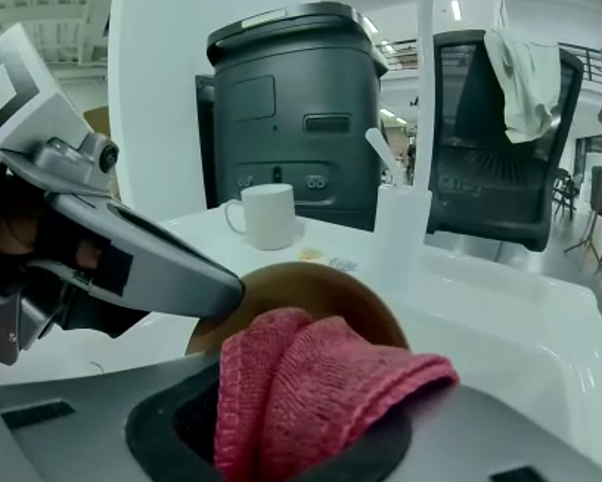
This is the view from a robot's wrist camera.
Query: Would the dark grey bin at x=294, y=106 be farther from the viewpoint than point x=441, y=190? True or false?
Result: False
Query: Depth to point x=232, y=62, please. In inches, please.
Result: Around 22.1 in
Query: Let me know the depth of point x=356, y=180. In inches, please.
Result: Around 23.8 in
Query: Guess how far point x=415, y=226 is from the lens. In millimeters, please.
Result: Around 217 mm
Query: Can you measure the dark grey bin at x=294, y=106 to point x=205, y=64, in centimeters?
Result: Around 61.8 cm
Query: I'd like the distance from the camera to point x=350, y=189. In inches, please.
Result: Around 24.1 in
